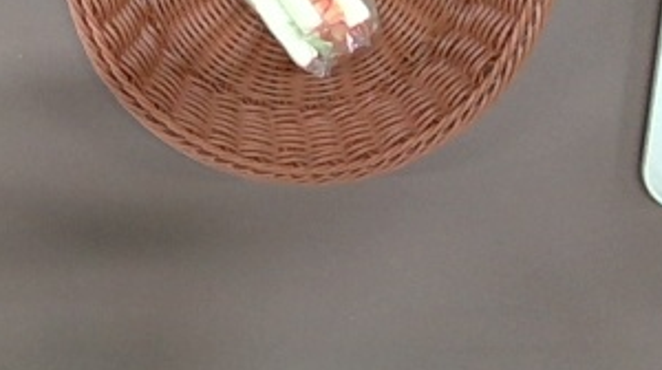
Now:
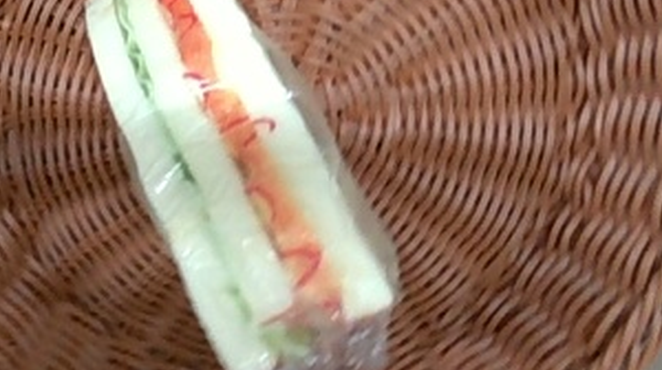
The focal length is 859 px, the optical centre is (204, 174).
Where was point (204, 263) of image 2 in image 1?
[275, 13]
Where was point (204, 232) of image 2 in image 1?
out of view
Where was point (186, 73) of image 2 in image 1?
out of view
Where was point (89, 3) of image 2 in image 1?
out of view
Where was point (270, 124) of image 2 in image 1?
out of view
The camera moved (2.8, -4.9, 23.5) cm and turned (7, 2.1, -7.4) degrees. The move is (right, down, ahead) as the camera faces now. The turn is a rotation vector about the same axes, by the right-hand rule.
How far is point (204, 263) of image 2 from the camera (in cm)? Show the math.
Match in image 1: (275, 13)
Lens distortion: small
With the camera's turn undone = (275, 13) rotated by (-7, -2.1, 7.4) degrees = (256, 128)
Parallax in y = 128 − 263 = -135 px
Pixels from centre = 128 − 174 = -46 px
Depth = (focal length × move down − pixels from centre × move ahead) ÷ parallax = (859 × (-4.9) − (-46) × 23.5) ÷ (-135) = (-4209.1 − (-1081)) ÷ (-135) = -3128.1 ÷ (-135) = 23.2 cm
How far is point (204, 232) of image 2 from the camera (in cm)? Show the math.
Match in image 1: out of view, so can't triangulate
Depth by eye ≈ 23.3 cm
